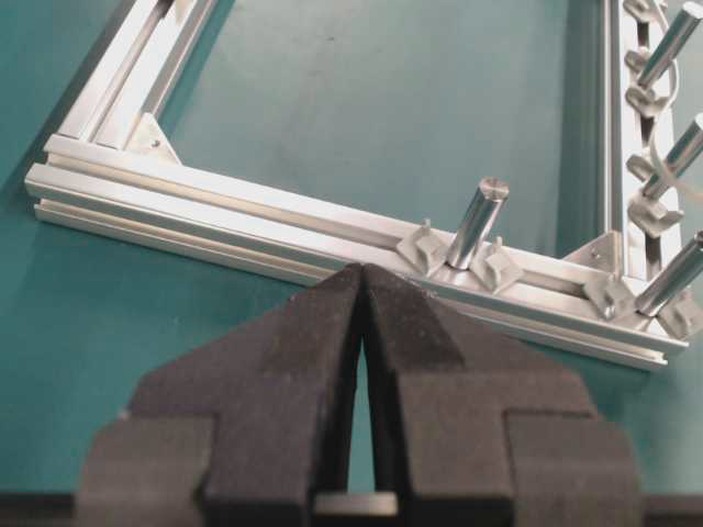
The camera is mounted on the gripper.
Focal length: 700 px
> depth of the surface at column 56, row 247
Roughly 32.4 cm from the viewpoint.
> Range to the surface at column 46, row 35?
Roughly 39.4 cm.
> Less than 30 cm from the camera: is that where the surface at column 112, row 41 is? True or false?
False
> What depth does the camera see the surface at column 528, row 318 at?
Approximately 32.2 cm.
